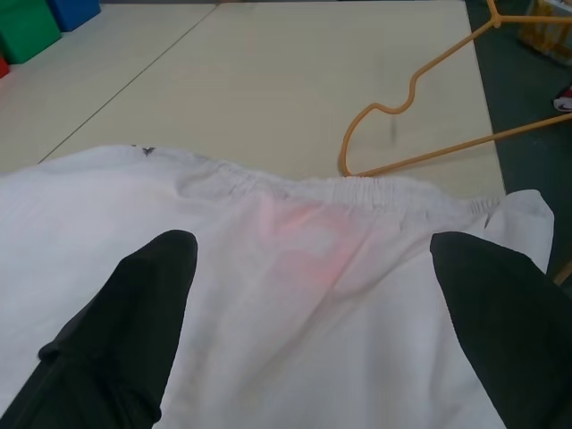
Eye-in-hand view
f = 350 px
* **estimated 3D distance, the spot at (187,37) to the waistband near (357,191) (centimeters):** 40.8
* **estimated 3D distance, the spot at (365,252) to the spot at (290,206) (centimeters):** 5.9
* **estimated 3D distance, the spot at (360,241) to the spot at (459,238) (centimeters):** 11.3
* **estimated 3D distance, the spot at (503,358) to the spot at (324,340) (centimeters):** 9.8
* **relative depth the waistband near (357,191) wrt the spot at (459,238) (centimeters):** 15.1
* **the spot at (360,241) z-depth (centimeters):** 20.7
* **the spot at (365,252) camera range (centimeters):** 20.1
